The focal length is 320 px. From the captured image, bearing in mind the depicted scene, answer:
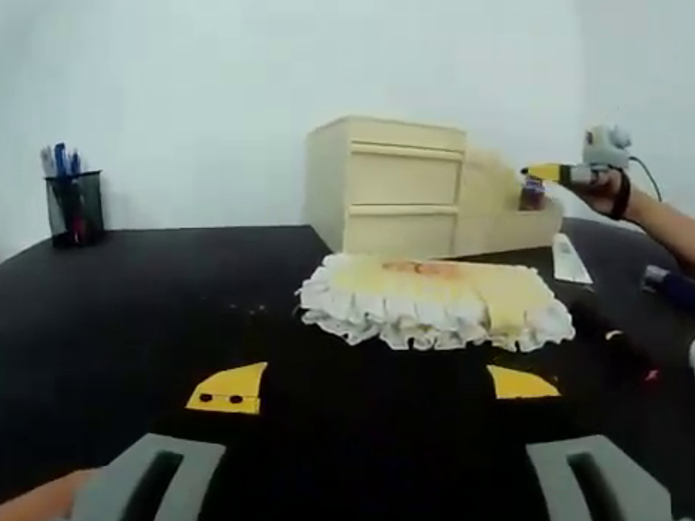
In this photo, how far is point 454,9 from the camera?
44.3 cm

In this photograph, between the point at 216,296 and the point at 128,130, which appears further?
the point at 128,130

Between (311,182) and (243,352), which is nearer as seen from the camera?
(243,352)

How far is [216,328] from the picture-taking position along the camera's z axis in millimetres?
187

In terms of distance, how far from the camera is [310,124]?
0.457 meters

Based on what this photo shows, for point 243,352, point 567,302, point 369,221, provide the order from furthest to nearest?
1. point 369,221
2. point 567,302
3. point 243,352

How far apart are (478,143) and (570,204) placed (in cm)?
38.3

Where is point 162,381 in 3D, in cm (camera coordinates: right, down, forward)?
(-9.3, 6.3, 13.0)

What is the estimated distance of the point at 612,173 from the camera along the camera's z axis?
327 mm

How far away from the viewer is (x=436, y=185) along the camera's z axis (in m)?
0.319

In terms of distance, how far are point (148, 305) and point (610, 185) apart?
22.51 inches

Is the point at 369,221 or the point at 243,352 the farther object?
the point at 369,221

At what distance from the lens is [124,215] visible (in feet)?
1.346

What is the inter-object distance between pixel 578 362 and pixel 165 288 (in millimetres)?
305

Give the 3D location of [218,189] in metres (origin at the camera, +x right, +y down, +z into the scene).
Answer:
(-0.201, -0.104, 0.448)

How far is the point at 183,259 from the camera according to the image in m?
0.309

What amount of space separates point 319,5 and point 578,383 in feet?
1.896

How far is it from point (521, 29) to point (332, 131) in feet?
1.894

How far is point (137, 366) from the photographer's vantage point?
0.136 metres

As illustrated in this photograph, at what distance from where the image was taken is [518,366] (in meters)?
0.150

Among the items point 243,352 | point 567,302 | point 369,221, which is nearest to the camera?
point 243,352

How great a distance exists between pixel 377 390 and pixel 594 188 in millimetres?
443

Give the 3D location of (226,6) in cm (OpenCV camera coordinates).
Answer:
(-20.2, -39.2, 35.1)
